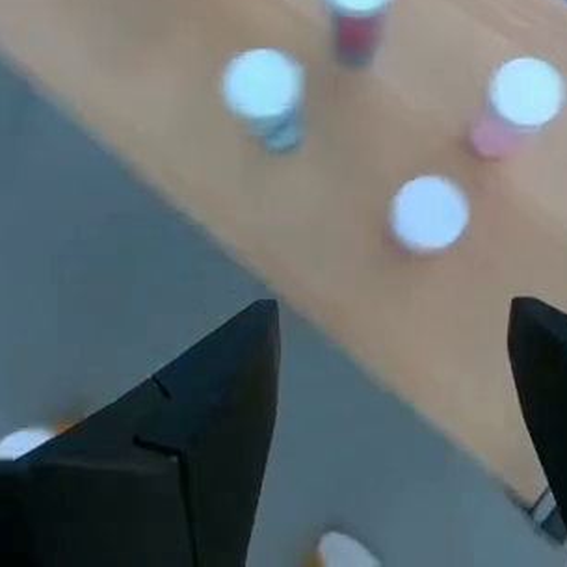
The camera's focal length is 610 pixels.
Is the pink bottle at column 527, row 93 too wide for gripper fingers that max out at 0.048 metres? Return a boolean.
false
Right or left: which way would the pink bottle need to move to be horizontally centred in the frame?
left
